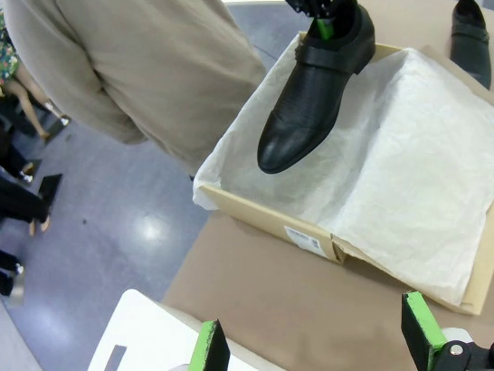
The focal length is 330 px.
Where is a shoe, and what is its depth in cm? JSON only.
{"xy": [305, 113], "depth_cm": 38.7}
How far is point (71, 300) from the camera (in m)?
1.736
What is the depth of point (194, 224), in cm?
170.0
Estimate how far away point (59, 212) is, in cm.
209.0
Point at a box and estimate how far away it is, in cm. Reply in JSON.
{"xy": [307, 235], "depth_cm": 40.1}
